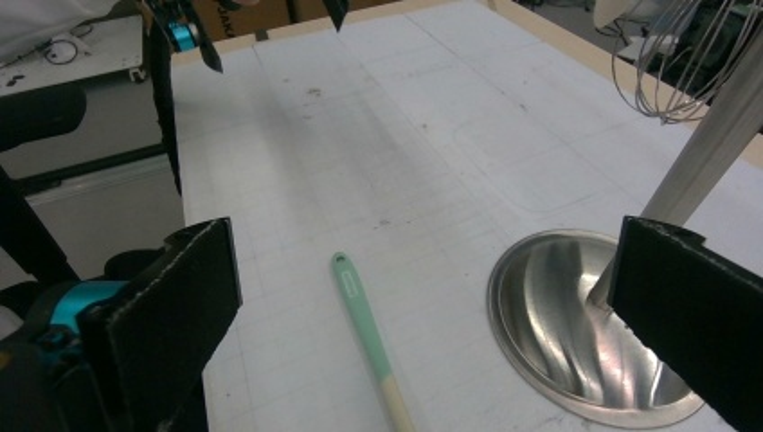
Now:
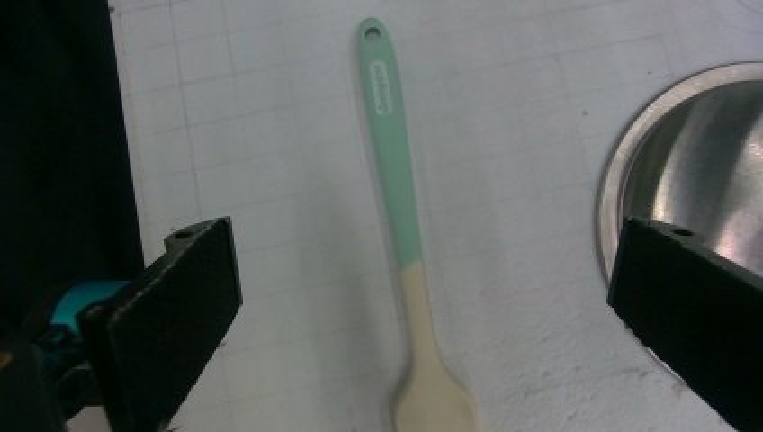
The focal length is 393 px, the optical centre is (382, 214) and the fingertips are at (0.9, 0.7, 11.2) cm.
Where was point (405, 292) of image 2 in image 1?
[386, 399]
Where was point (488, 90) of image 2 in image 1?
[409, 274]
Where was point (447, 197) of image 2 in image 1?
[399, 335]
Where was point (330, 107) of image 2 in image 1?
[322, 300]
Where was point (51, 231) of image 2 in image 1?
out of view
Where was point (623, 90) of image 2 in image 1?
[483, 259]
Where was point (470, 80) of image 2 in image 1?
[398, 271]
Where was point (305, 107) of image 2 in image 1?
[307, 304]
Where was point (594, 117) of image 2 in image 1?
[472, 275]
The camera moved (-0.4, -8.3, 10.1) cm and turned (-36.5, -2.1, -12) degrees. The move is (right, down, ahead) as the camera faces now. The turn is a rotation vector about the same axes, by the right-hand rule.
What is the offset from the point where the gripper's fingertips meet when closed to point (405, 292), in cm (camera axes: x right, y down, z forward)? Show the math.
Same point in image 1: (386, 399)
Lens distortion: small
With the camera's turn undone = (386, 399) rotated by (36.5, 2.1, 12) degrees = (390, 136)
Disparity in y = 136 − 292 = -156 px
Pixels from centre = 136 − 214 = -78 px
Depth = (focal length × move down − pixels from centre × move ahead) / disparity = (393 × (-8.3) − (-78) × 10.1) / (-156) = (-3261.9 − (-787.8)) / (-156) = -2474.1 / (-156) = 15.9 cm
Right of the camera = (x − centre x) × depth / focal length = (405 − 382) × 15.9 / 393 = 0.9 cm
Down from the camera = (y − centre y) × depth / focal length = (292 − 214) × 15.9 / 393 = 3.2 cm
Offset = (right, down, depth) − fingertips = (0.9, 3.2, 15.9) − (0.9, 0.7, 11.2) = (0.0, 2.5, 4.7) cm
Between the fingers? no
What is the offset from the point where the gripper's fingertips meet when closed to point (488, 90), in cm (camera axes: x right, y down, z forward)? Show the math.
Same point in image 1: (409, 274)
Lens distortion: small
With the camera's turn undone = (409, 274) rotated by (36.5, 2.1, 12) degrees = (442, 16)
Disparity in y = 16 − 90 = -74 px
Pixels from centre = 16 − 214 = -198 px
Depth = (focal length × move down − pixels from centre × move ahead) / disparity = (393 × (-8.3) − (-198) × 10.1) / (-74) = (-3261.9 − (-1999.8)) / (-74) = -1262.1 / (-74) = 17.1 cm
Right of the camera = (x − centre x) × depth / focal length = (488 − 382) × 17.1 / 393 = 4.6 cm
Down from the camera = (y − centre y) × depth / focal length = (90 − 214) × 17.1 / 393 = -5.4 cm
Offset = (right, down, depth) − fingertips = (4.6, -5.4, 17.1) − (0.9, 0.7, 11.2) = (3.7, -6.1, 5.9) cm
Between the fingers? no
